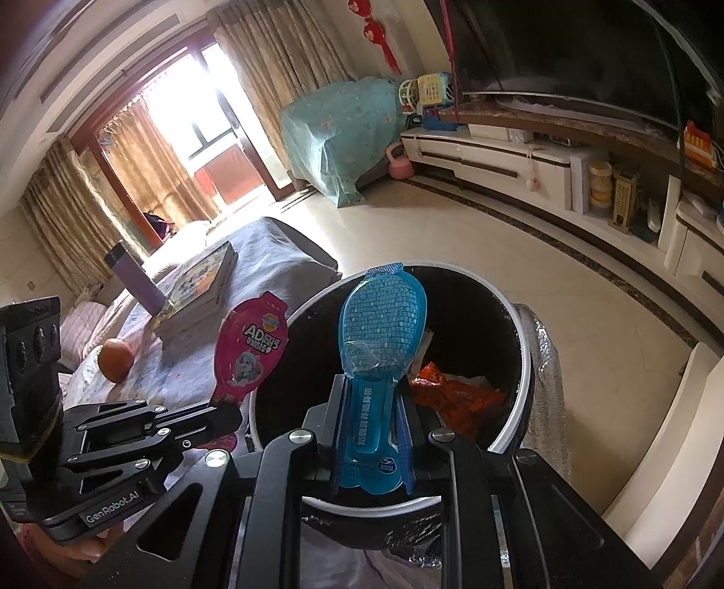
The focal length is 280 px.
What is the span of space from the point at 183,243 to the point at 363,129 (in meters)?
1.352

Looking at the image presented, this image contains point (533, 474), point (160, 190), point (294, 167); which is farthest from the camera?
point (160, 190)

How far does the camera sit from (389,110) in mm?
1349

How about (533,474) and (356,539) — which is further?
(356,539)

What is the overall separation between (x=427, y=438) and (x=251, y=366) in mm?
104

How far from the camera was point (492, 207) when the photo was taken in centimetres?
109.8

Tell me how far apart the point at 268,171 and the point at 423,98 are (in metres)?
1.518

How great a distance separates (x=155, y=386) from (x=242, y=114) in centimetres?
233.6

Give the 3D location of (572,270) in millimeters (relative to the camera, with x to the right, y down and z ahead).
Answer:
(669, -131, 727)

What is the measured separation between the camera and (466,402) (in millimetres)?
178

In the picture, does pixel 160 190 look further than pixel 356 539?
Yes

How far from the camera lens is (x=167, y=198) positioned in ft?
7.796

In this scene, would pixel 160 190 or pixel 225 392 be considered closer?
pixel 225 392

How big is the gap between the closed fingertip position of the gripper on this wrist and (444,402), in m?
0.072

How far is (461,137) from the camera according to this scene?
1.045 metres

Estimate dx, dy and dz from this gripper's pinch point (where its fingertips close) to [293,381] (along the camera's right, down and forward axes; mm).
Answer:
(-65, 26, 106)

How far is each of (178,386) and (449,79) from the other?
157.8cm

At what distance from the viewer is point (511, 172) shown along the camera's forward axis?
89.2cm

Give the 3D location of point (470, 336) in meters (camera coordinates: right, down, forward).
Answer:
(0.086, 0.022, 0.223)

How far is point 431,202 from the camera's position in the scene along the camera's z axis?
131.4 centimetres

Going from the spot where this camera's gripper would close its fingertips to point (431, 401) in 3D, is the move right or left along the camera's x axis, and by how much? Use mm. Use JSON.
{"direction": "right", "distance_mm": 42}

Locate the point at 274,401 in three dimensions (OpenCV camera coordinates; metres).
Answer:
(-0.075, 0.073, 0.211)

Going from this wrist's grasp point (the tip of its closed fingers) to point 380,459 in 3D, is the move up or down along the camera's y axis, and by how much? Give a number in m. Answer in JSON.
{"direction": "down", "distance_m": 0.020}

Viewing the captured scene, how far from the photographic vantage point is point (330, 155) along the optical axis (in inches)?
56.26

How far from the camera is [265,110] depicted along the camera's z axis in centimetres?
168.1

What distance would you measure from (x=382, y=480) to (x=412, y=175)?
5.764 feet

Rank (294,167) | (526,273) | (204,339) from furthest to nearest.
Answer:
1. (294,167)
2. (526,273)
3. (204,339)
